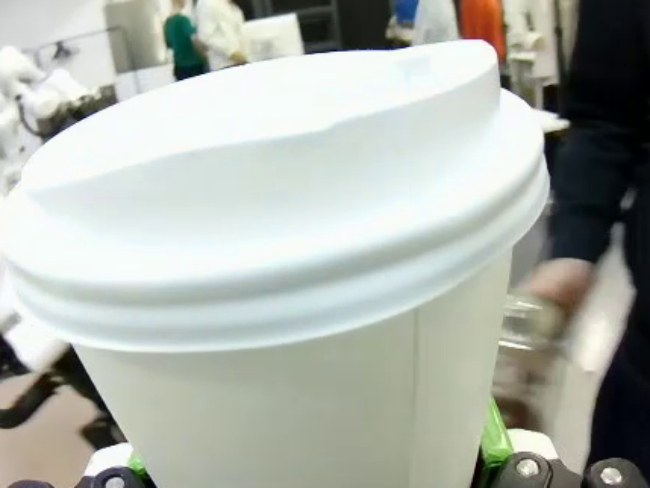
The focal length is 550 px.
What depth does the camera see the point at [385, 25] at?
248.9 inches
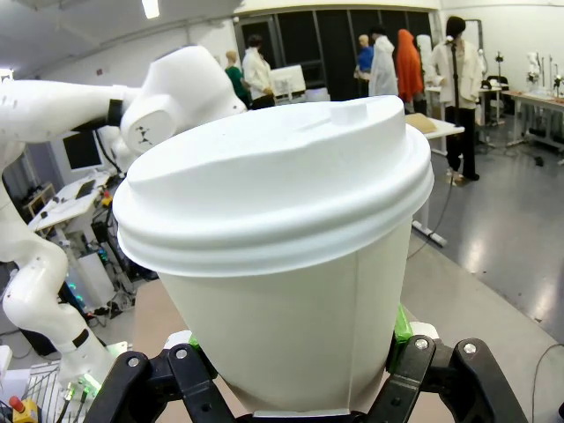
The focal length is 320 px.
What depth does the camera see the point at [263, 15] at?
206.7 inches
